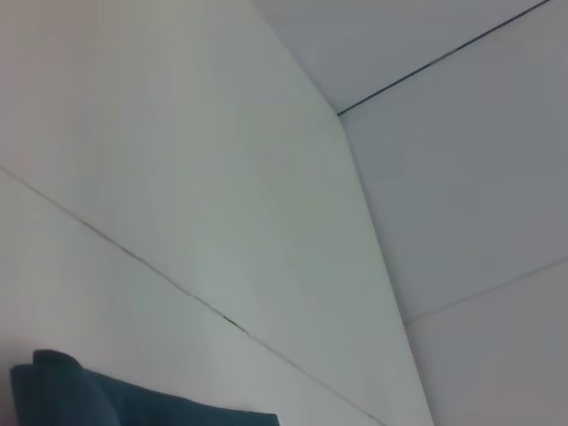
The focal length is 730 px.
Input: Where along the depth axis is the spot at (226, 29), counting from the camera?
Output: I'd estimate 0.830 m.
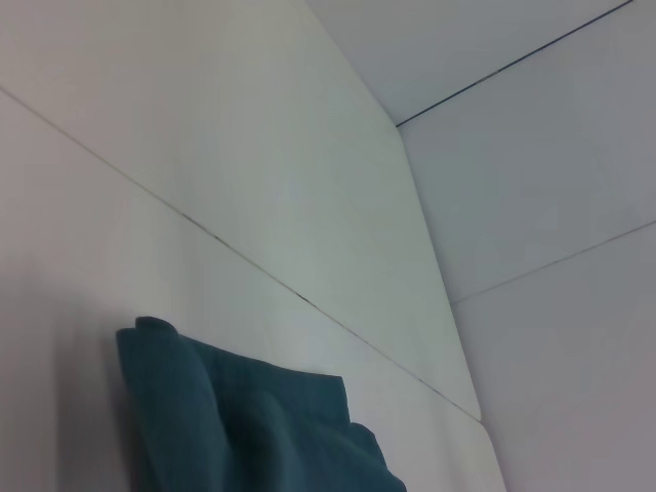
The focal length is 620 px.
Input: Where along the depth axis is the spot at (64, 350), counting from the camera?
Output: I'd estimate 0.279 m.
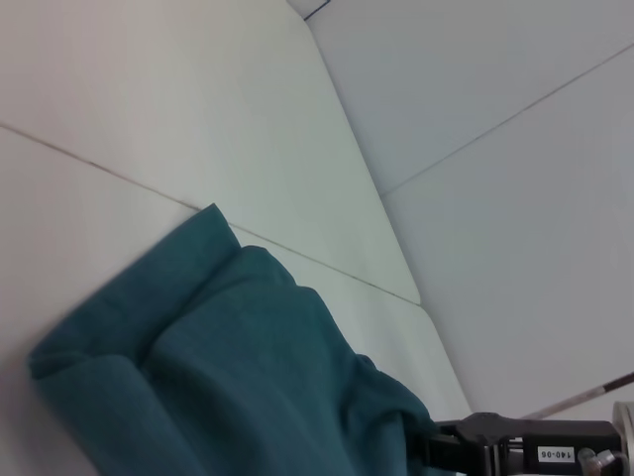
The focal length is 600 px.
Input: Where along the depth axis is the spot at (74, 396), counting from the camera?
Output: I'd estimate 0.272 m.
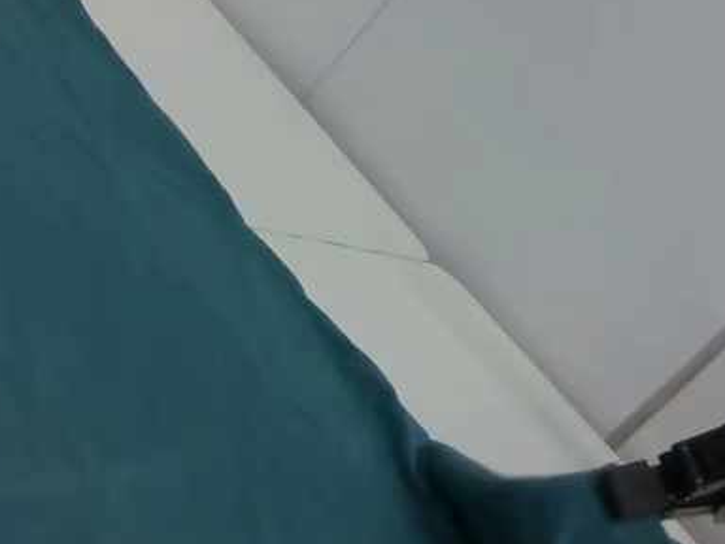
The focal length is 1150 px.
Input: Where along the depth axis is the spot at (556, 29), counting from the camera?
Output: I'd estimate 0.859 m.
